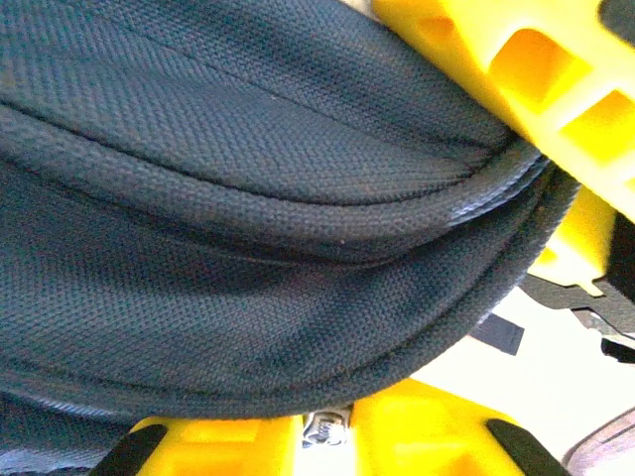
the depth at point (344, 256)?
64 mm.
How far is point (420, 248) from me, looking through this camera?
67 mm.
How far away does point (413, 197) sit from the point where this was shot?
60 mm.
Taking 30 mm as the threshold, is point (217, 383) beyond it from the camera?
Yep.
